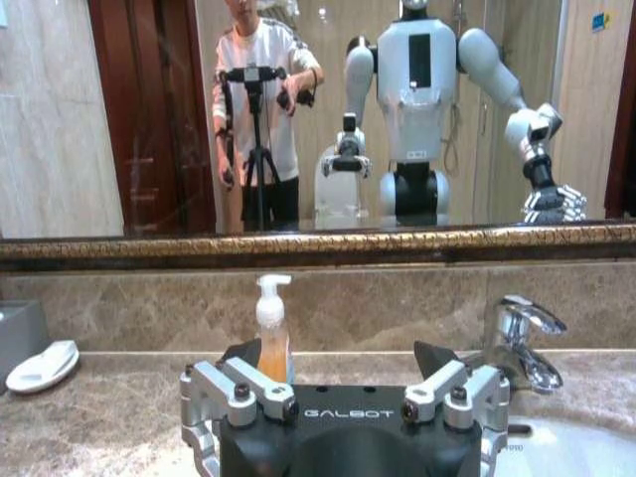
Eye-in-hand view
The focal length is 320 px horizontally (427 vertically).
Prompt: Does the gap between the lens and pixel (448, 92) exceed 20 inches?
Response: yes

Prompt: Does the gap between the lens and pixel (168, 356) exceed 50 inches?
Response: no

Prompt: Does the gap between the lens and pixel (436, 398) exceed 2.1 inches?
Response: yes

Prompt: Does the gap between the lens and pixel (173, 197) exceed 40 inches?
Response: yes

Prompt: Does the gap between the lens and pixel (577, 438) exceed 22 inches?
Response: no

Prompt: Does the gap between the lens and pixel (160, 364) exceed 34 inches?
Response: no

